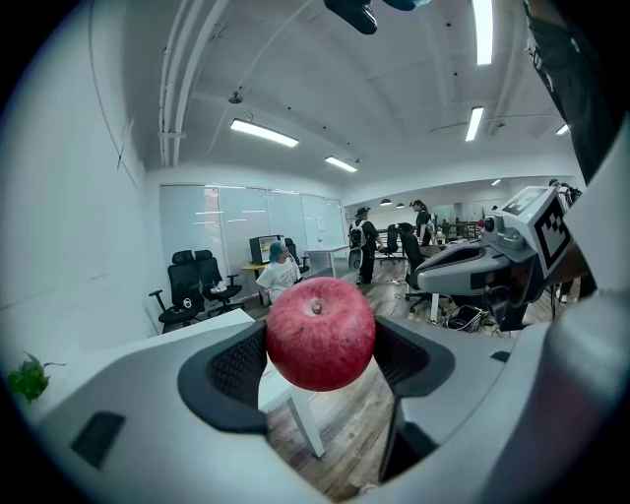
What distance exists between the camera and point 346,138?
333.1 centimetres

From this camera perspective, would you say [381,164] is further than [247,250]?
Yes

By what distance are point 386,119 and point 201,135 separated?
13.186ft

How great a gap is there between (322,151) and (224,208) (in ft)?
9.71

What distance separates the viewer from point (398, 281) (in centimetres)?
266.7

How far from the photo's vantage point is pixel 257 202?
3.06 meters

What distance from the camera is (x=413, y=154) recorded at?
347.7cm

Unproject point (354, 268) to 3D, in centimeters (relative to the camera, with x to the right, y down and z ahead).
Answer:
(73.4, 36.6, 284.3)

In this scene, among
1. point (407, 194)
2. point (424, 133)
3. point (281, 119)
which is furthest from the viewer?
point (407, 194)

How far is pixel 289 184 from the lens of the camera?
3718mm

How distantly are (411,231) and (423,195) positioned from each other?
394.0cm

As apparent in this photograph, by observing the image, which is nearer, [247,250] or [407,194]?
[247,250]

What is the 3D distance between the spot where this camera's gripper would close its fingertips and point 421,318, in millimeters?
1926

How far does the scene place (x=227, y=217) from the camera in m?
2.59

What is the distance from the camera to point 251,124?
1624mm

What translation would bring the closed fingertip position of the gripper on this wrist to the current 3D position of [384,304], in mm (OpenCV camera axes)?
(951, 738, 1839)

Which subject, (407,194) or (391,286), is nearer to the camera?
(391,286)

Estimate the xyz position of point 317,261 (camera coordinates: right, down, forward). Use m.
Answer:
(-0.001, 0.345, 4.339)

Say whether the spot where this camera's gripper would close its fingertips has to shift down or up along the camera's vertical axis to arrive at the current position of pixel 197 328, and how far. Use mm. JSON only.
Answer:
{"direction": "down", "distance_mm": 319}

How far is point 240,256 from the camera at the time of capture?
109.12 inches

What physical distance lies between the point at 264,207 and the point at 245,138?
1.55 meters

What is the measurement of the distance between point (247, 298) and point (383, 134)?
520.8 cm

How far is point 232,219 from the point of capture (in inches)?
104.64

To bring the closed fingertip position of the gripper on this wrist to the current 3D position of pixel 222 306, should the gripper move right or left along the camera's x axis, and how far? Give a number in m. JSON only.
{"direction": "left", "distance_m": 1.598}

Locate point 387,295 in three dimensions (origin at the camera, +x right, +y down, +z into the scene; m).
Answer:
(1.124, 0.745, 2.200)

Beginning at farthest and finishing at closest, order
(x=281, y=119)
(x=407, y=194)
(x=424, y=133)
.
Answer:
(x=407, y=194), (x=424, y=133), (x=281, y=119)

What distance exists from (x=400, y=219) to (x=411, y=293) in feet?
13.69
